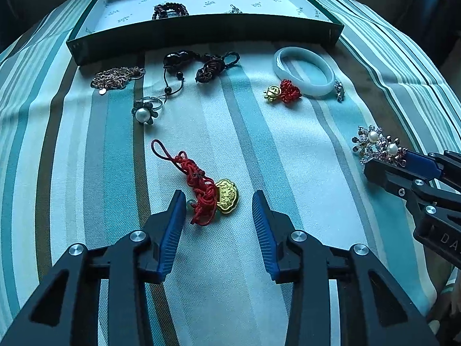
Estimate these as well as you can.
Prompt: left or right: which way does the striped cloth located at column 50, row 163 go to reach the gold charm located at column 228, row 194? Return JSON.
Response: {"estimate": "right"}

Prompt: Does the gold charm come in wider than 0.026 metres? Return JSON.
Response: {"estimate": false}

